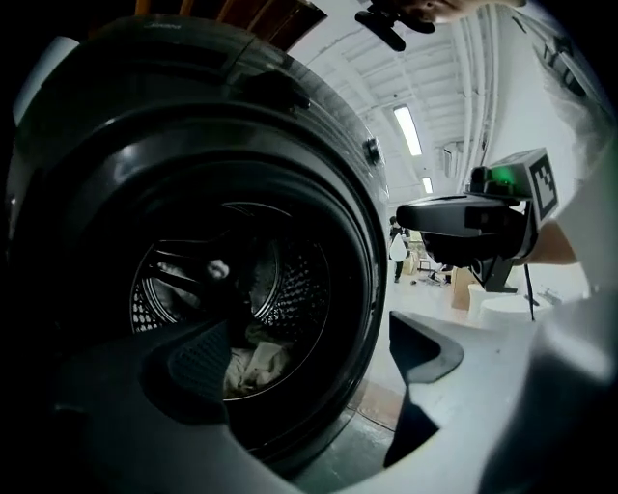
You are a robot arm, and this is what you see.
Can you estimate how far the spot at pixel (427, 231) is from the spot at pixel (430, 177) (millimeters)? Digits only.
4378

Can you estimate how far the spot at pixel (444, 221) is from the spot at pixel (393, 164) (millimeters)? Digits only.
3660

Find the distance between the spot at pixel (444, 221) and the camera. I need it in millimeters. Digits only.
97

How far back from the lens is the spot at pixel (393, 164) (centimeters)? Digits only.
277.6

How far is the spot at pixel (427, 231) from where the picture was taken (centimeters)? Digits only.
11.2

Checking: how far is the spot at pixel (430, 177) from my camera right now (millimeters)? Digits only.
2900

